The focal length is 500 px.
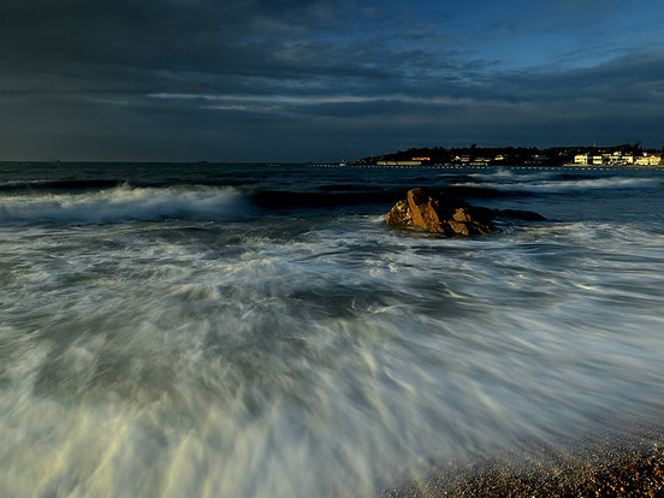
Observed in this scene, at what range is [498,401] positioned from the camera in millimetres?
2972

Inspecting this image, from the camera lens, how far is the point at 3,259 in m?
8.76

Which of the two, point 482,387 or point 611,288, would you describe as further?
point 611,288

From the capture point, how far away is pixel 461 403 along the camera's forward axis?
301 centimetres

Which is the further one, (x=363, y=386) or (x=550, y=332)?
(x=550, y=332)

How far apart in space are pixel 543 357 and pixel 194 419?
7.96ft

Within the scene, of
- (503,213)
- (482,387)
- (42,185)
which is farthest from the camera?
(42,185)

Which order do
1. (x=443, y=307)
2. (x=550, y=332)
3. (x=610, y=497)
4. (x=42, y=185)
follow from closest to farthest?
(x=610, y=497) → (x=550, y=332) → (x=443, y=307) → (x=42, y=185)

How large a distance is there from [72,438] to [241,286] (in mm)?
3403

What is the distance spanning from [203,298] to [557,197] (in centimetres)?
2272

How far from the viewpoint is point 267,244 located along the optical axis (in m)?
9.98

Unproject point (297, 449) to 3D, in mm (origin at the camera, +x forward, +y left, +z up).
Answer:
(2686, 150, -1017)

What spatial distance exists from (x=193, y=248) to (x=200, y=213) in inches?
342

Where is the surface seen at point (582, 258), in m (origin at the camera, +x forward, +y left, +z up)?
(7.40, -4.00, -0.16)

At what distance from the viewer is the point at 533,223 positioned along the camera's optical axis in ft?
39.0

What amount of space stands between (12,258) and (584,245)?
9.63m

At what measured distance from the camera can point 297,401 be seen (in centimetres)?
323

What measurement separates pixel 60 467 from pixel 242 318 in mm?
2371

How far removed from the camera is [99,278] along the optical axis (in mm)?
6989

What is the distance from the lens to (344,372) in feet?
12.0

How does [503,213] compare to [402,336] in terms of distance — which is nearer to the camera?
[402,336]

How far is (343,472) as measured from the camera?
2.46m

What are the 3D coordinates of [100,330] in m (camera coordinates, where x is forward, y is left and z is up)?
(4.80, 1.97, -0.69)
